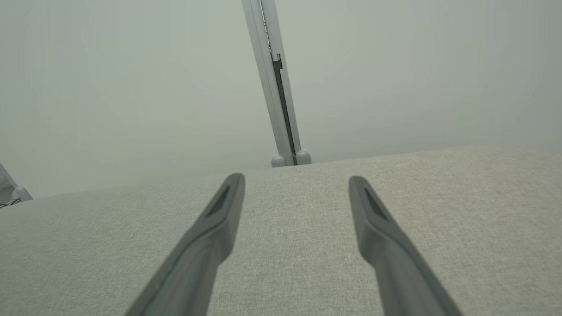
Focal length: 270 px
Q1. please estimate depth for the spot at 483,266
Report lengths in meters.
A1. 0.204

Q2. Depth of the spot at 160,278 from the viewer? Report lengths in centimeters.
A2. 6.6

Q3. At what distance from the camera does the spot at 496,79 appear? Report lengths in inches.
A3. 22.4

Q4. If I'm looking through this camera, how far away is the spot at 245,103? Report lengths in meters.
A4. 0.698

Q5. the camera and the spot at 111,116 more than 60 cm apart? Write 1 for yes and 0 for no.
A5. 1

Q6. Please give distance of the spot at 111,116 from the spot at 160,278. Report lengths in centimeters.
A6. 85.6

